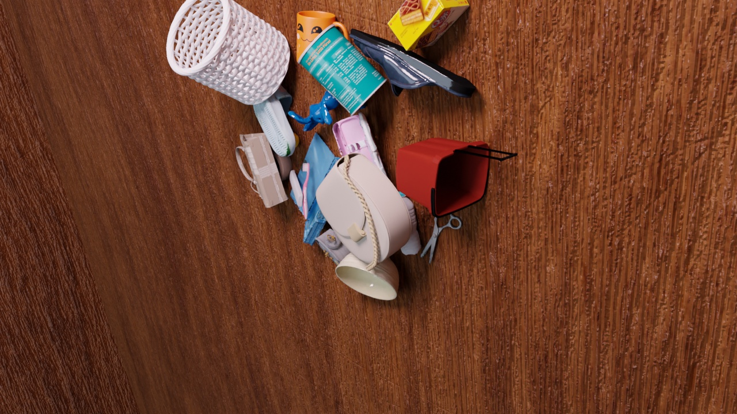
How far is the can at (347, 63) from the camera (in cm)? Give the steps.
Edge pixels: (312, 40), (370, 97)
Real size across the line of sight ≈ 15.6 cm
Apparent size = √((370 − 312)² + (97 − 40)²) = 81 px
Focal length ≈ 530 px
Distance = focal length × real size ÷ apparent size = 530 × 15.6 ÷ 81 = 102.1 cm
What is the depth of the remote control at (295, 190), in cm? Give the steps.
Edge pixels: (291, 170), (300, 207)
Real size across the line of sight ≈ 9.5 cm
Apparent size = √((300 − 291)² + (207 − 170)²) = 38 px
Distance = focal length × real size ÷ apparent size = 530 × 9.5 ÷ 38 = 132.5 cm
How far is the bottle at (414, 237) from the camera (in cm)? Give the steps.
Edge pixels: (404, 194), (406, 255)
Real size across the line of sight ≈ 13.0 cm
Apparent size = √((406 − 404)² + (255 − 194)²) = 61 px
Distance = focal length × real size ÷ apparent size = 530 × 13.0 ÷ 61 = 113.0 cm
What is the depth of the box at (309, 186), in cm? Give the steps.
Edge pixels: (322, 139), (303, 241)
Real size across the line of sight ≈ 25.1 cm
Apparent size = √((322 − 303)² + (241 − 139)²) = 104 px
Distance = focal length × real size ÷ apparent size = 530 × 25.1 ÷ 104 = 127.9 cm
